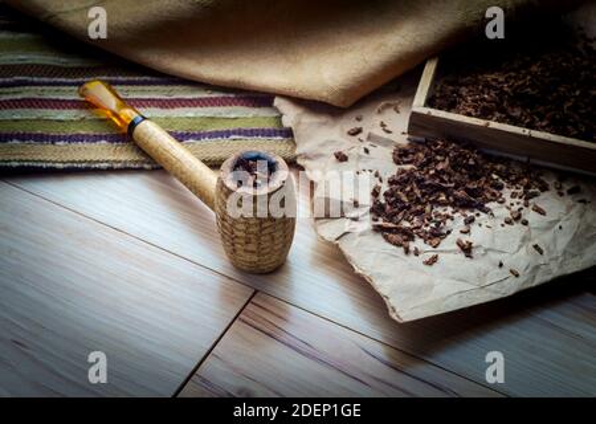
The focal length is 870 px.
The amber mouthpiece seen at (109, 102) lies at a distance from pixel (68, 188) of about 4.7 centimetres.
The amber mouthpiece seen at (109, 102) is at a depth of 42.1 centimetres.
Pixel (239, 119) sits 44.3 centimetres from the camera.
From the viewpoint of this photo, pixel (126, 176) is 41.7 centimetres away.
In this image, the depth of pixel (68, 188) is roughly 41.0 centimetres.
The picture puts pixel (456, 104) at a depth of 42.4 centimetres.
